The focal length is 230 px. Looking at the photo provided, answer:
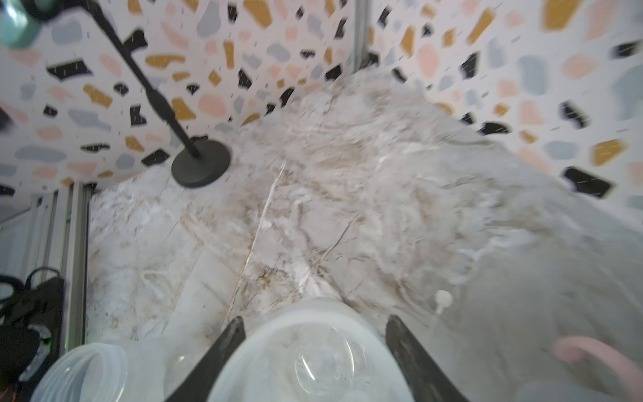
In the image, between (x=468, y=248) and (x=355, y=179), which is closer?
(x=468, y=248)

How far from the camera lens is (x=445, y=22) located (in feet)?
1.367

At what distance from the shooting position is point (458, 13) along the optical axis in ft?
1.283

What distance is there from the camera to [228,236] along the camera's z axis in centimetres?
36.6

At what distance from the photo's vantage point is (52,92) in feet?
1.246

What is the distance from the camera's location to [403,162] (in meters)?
0.410

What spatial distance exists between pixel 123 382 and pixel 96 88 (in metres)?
0.471

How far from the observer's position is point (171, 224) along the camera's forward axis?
0.392 meters

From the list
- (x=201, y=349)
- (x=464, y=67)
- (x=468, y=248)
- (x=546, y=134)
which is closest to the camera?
(x=201, y=349)

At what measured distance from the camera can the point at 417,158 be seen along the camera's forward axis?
41.1 cm

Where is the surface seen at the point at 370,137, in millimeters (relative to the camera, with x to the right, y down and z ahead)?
(109, -118, 455)

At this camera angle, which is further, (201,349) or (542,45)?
(542,45)

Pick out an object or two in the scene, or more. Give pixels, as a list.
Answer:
- clear bottle [313, 355]

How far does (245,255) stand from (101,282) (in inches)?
8.90

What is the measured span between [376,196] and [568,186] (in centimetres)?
30.6

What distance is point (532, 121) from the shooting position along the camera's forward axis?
37.3cm

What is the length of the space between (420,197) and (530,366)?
0.726ft

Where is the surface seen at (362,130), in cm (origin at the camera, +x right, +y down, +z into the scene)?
(9.6, -13.4, 46.7)
